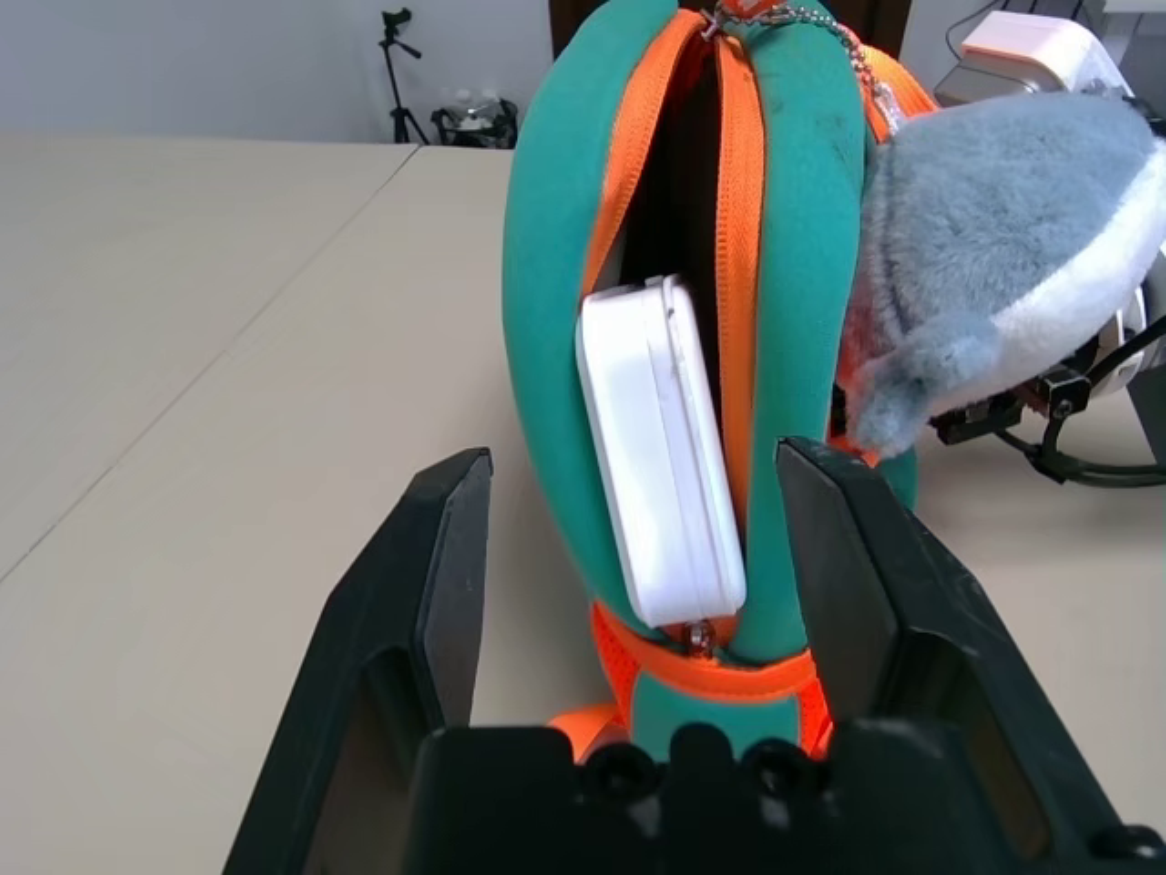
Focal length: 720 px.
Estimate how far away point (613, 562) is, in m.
0.20
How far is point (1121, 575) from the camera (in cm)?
34.0
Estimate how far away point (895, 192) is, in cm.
17.5
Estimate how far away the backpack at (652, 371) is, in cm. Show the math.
Actual size ≈ 8.2 cm
Endpoints: (506, 347), (833, 401)
Apparent size = sqrt((833 - 506)^2 + (401 - 347)^2) = 331 px
Distance from the camera = focal length * actual size / apparent size = 720 * 8.2 / 331 = 17.8 cm
